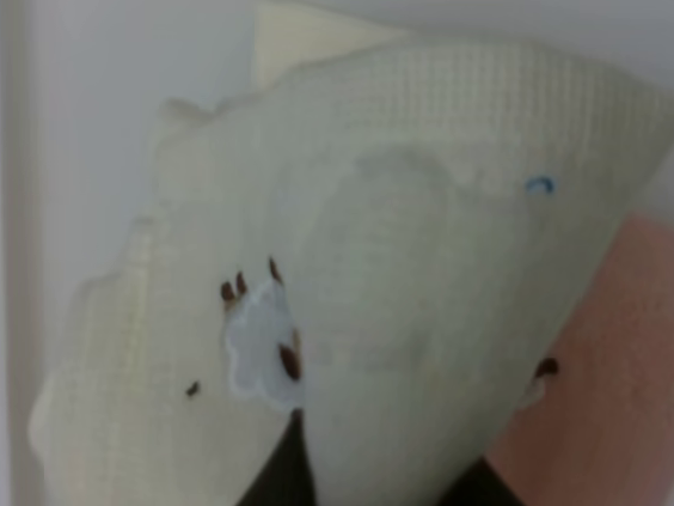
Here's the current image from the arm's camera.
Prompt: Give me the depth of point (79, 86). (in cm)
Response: 25.7

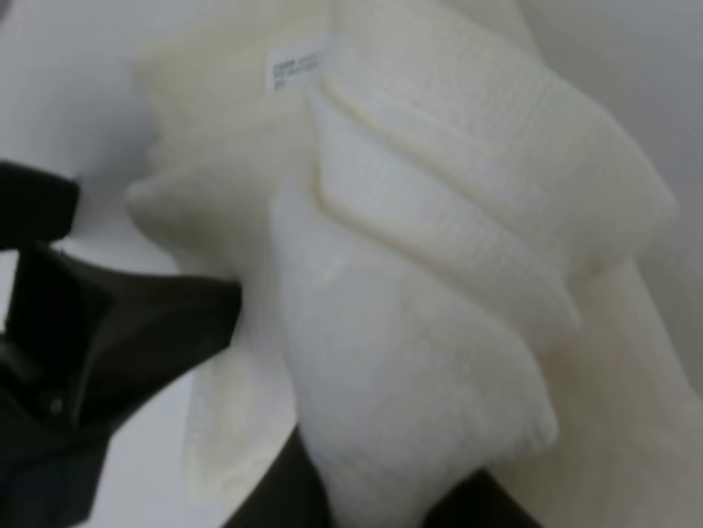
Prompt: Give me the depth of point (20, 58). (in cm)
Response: 24.2

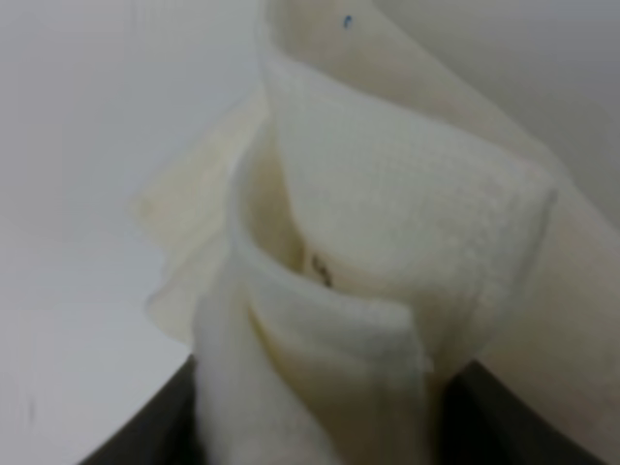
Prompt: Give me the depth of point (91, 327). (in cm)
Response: 26.1

